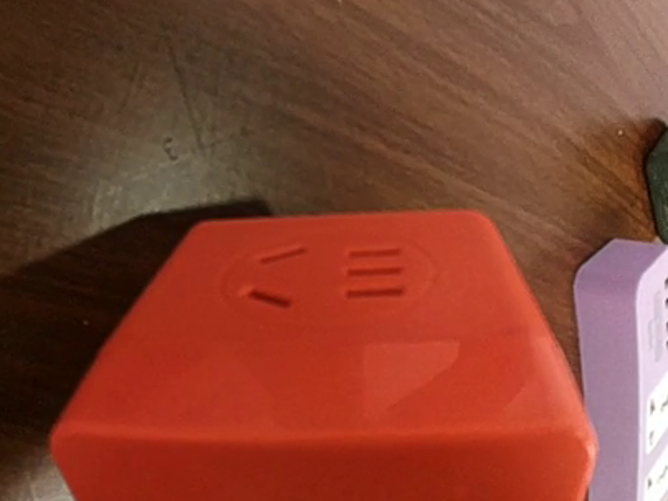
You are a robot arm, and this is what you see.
- What depth does the camera see pixel (x=361, y=20) at (inches)? Number only.
= 5.8
- I need to know which of pixel (x=32, y=80) and pixel (x=597, y=338) is farther from the camera.
= pixel (x=597, y=338)
- Work out which of pixel (x=48, y=462) and pixel (x=629, y=214) is closer to the camera.
= pixel (x=48, y=462)
